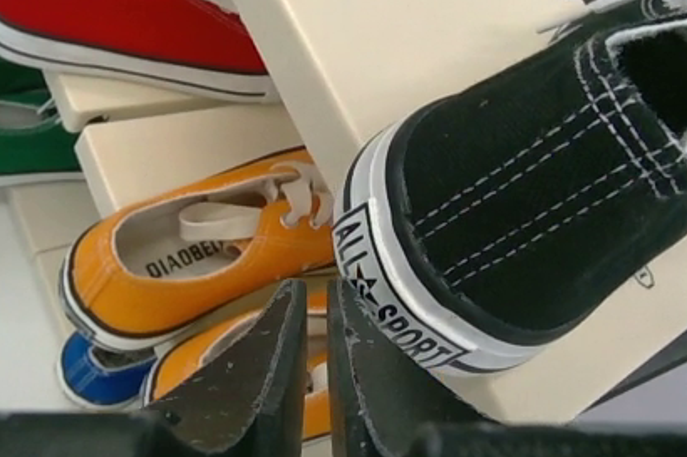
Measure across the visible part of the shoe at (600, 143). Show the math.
Physical span ≈ 5.2 cm
Edges: (543, 50), (665, 249)
Span in pixels = sqrt((665 - 543)^2 + (249 - 50)^2) = 233 px
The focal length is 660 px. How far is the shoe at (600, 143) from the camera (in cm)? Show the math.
Depth = focal length * physical span / span in pixels = 660 * 5.2 / 233 = 14.7 cm
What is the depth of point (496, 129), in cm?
14.0
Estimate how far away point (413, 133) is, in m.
0.148
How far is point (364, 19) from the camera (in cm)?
21.5
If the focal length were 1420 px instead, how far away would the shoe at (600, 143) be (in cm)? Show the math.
Depth = focal length * physical span / span in pixels = 1420 * 5.2 / 233 = 31.7 cm
